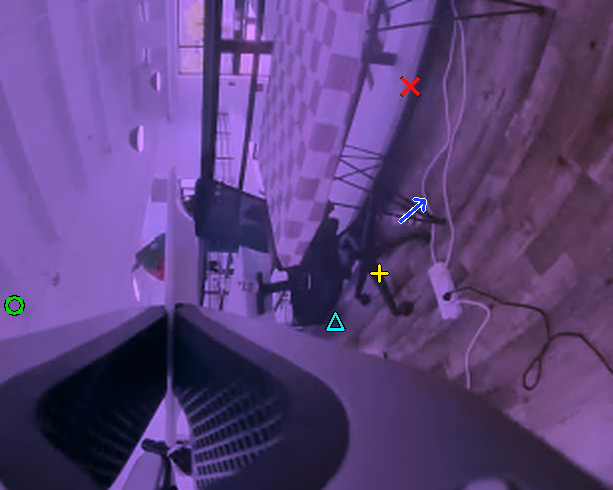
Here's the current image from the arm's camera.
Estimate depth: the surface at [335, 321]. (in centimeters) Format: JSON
{"value_cm": 264}
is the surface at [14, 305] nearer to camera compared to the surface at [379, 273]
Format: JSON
{"value": false}
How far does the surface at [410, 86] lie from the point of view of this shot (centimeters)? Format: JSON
{"value_cm": 144}
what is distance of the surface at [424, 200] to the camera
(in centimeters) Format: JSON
{"value_cm": 161}
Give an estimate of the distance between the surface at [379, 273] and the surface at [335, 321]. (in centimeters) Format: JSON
{"value_cm": 95}
